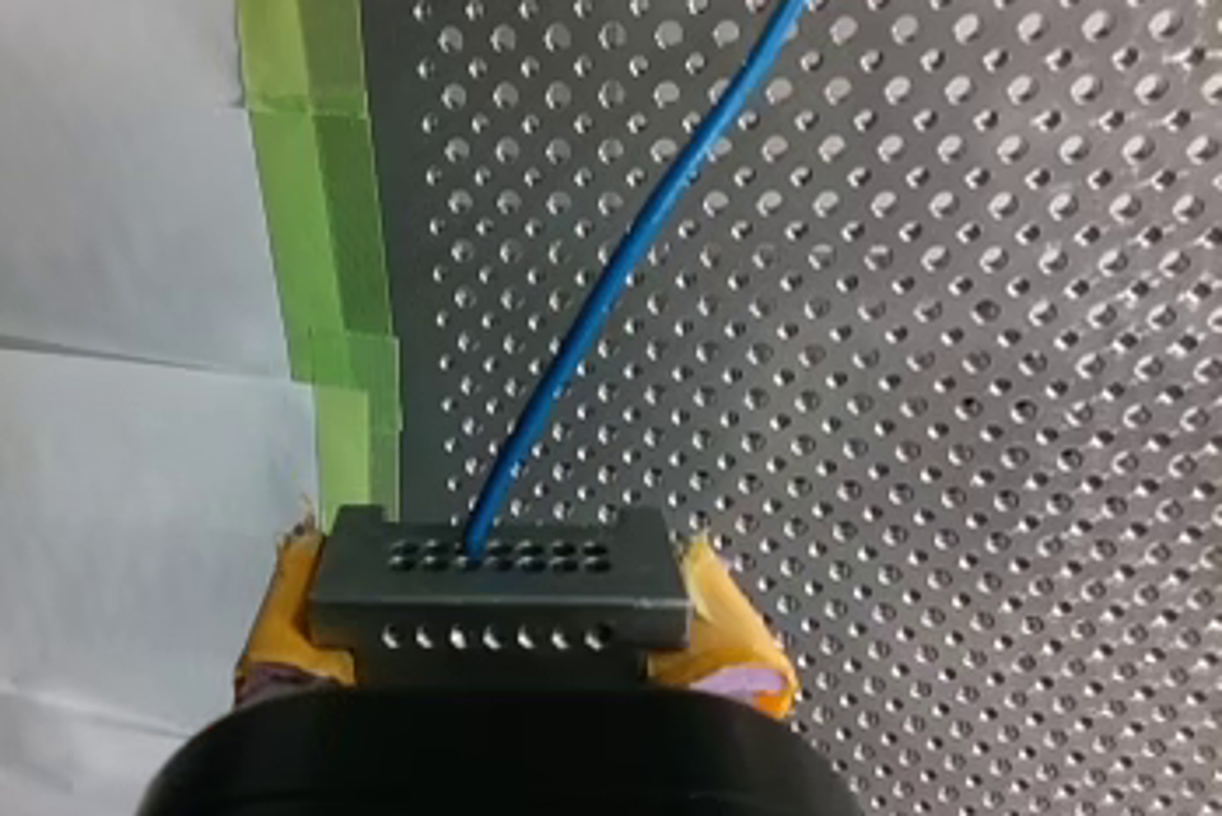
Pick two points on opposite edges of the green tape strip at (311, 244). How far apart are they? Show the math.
Real size: about 4.8 cm
Edge pixels: (273, 249), (381, 237)
Size in pixels = sqrt((381 - 273)^2 + (249 - 237)^2) = 109 px
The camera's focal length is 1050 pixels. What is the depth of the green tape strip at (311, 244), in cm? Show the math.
Distance from the camera = focal length * real size / size in pixels = 1050 * 4.8 / 109 = 46.2 cm
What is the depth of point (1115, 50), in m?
0.35
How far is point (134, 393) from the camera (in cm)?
50.2
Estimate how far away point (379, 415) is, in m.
0.47
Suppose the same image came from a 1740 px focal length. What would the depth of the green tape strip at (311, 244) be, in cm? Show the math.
Distance from the camera = focal length * real size / size in pixels = 1740 * 4.8 / 109 = 76.6 cm
